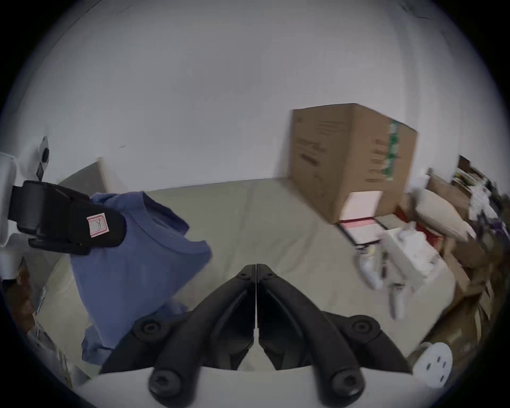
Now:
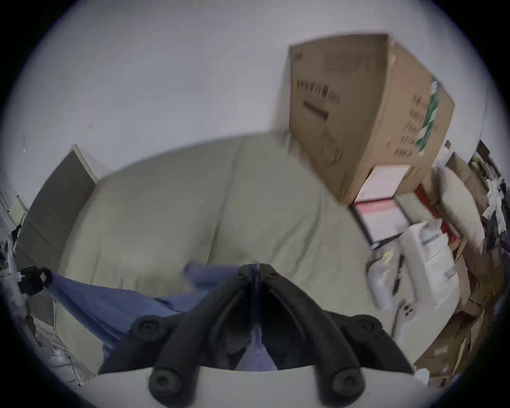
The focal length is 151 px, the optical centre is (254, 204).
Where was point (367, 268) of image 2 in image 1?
[355, 260]
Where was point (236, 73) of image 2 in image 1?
[252, 129]
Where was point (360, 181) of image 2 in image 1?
[340, 204]
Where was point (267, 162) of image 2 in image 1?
[273, 198]
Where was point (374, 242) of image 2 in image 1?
[358, 244]
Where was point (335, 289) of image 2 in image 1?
[332, 275]
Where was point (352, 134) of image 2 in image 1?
[333, 173]
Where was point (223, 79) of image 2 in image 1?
[242, 132]
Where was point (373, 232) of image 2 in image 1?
[356, 237]
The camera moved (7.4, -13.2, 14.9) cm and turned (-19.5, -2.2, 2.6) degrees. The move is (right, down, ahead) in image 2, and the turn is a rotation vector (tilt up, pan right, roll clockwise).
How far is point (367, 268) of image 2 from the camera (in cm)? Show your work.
In image 1: (355, 260)
Lens distortion: too large to triangulate
Estimated depth ≈ 30.0 cm
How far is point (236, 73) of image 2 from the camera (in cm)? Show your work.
In image 1: (252, 129)
Lens distortion: too large to triangulate
Estimated depth ≈ 54.5 cm
